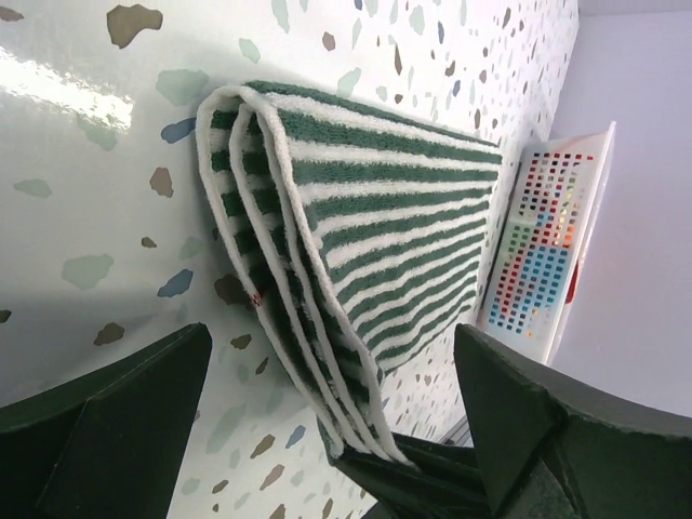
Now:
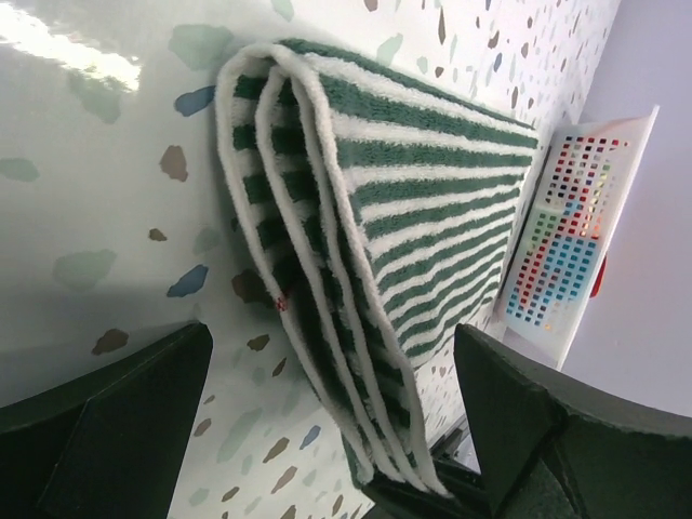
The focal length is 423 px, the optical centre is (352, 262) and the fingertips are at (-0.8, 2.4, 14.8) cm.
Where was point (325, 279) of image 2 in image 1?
[290, 278]
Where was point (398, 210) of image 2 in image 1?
[363, 221]
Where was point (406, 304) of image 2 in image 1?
[378, 308]
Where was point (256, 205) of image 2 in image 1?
[233, 218]
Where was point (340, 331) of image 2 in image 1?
[304, 322]
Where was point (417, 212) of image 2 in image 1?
[382, 223]
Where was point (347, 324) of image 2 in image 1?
[309, 316]
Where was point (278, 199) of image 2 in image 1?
[249, 212]
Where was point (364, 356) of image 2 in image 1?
[325, 342]
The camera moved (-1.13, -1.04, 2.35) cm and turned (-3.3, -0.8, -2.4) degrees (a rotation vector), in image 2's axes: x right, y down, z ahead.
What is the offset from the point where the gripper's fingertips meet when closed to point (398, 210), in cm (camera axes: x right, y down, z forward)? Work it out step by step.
Same point in image 1: (363, 221)
Lens distortion: small
With the camera's turn undone = (363, 221) rotated by (3.3, 0.8, 2.4) degrees = (371, 197)
Parallax in x = 371 - 398 = -27 px
Pixels from centre = 371 - 352 = 19 px
Depth = (focal length * move right - pixels from centre * move ahead) / parallax = (423 * (-1.13) - 19 * 2.35) / (-27) = (-477.99 - 44.65) / (-27) = -522.64 / (-27) = 19.4 cm
Right of the camera = (x - centre x) * depth / focal length = (398 - 352) * 19.4 / 423 = 2.1 cm
Down from the camera = (y - centre y) * depth / focal length = (210 - 262) * 19.4 / 423 = -2.4 cm
From the fingertips = (right, down, depth) - fingertips = (2.1, -2.4, 19.4) - (-0.8, 2.4, 14.8) = (2.9, -4.8, 4.6) cm
Between the fingers? no
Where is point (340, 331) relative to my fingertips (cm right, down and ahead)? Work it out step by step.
Same point in image 1: (304, 322)
Lens distortion: small
With the camera's turn undone = (304, 322) rotated by (3.3, 0.8, 2.4) degrees = (308, 295)
Parallax in y = 295 - 331 = -36 px
Pixels from centre = 295 - 262 = 33 px
Depth = (focal length * move down - pixels from centre * move ahead) / parallax = (423 * (-1.04) - 33 * 2.35) / (-36) = (-439.92 - 77.55) / (-36) = -517.47 / (-36) = 14.4 cm
Right of the camera = (x - centre x) * depth / focal length = (340 - 352) * 14.4 / 423 = -0.4 cm
Down from the camera = (y - centre y) * depth / focal length = (331 - 262) * 14.4 / 423 = 2.3 cm
From the fingertips = (right, down, depth) - fingertips = (-0.4, 2.3, 14.4) - (-0.8, 2.4, 14.8) = (0.4, -0.1, -0.4) cm
Between the fingers? yes
